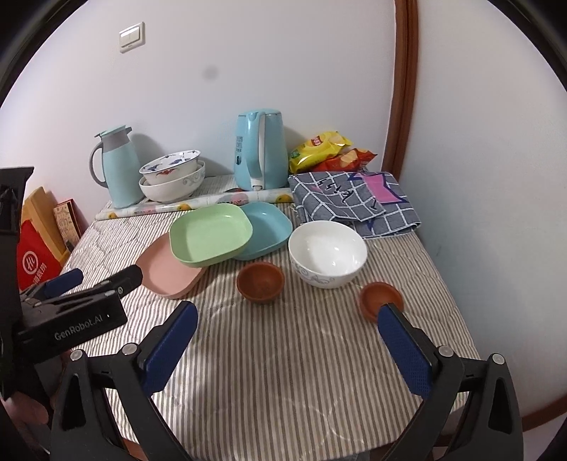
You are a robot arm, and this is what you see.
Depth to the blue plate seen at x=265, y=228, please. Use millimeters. 435 mm
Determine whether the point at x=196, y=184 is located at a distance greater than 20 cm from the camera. yes
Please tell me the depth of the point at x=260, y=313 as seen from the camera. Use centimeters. 30.7 cm
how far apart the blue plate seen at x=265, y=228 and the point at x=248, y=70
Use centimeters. 44.7 cm
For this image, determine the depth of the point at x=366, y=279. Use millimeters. 352 mm
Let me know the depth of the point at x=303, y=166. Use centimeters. 55.3 cm
